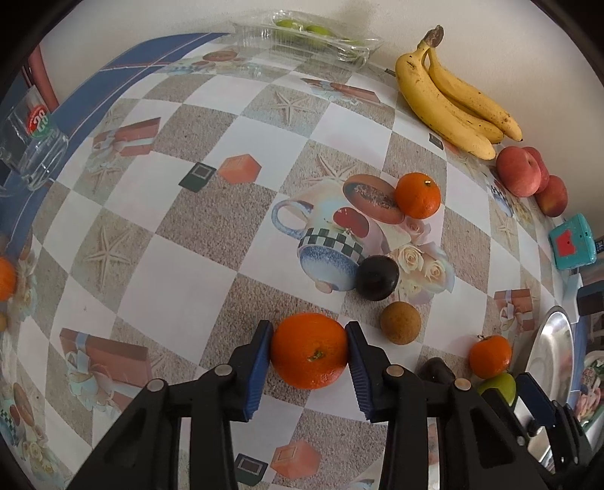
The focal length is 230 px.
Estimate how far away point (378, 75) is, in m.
0.236
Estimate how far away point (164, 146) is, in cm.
14.7
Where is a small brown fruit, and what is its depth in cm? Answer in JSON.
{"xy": [399, 319], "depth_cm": 12.1}
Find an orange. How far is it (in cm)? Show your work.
Pixel: (309, 346)
Edge pixels: (270, 350), (347, 350)
Apparent span = 347 − 270 = 77 px
Real span ≈ 3.5 cm
Distance from the camera = focal length × real span / apparent span = 230 × 3.5 / 77 = 10.5 cm
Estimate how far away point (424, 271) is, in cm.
15.4
